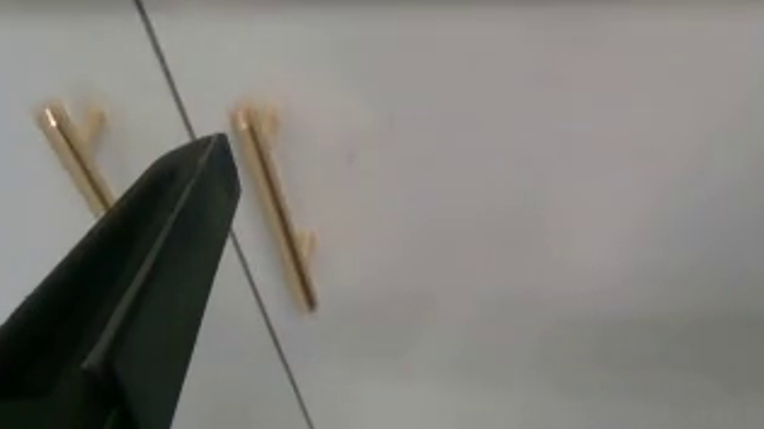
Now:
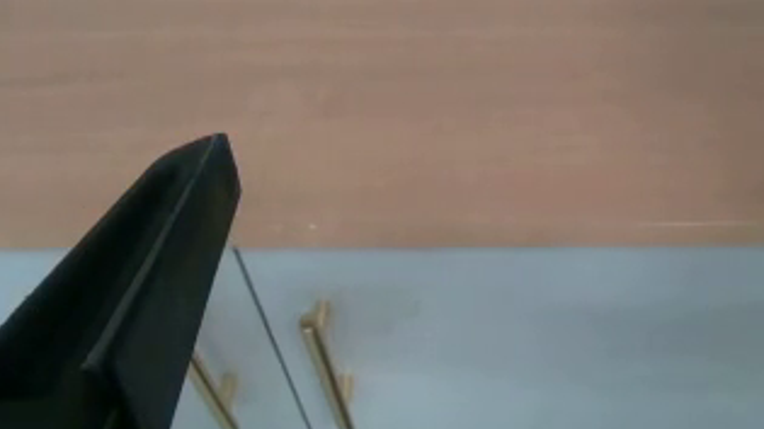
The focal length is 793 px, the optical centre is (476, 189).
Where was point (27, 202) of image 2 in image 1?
out of view
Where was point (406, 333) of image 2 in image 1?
[381, 148]
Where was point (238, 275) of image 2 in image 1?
[142, 28]
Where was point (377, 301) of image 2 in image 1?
[339, 85]
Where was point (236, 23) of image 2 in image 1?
out of view
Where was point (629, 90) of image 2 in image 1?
out of view
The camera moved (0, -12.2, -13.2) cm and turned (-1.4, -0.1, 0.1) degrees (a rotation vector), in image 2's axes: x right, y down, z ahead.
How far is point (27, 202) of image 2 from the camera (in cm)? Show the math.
Same point in image 1: out of view, so can't triangulate
Estimated depth ≈ 41.2 cm
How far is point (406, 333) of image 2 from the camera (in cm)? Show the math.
Same point in image 1: (381, 148)
Lens distortion: small
With the camera's turn undone = (381, 148) rotated by (1.4, 0.1, -0.1) degrees = (382, 129)
Disparity in y = 129 - 333 = -204 px
Pixels from centre = 129 - 189 = -60 px
Depth = (focal length * move down - pixels from centre * move ahead) / disparity = (793 * (-12.2) - (-60) * (-13.2)) / (-204) = (-9674.6 - 792) / (-204) = -10466.6 / (-204) = 51.3 cm
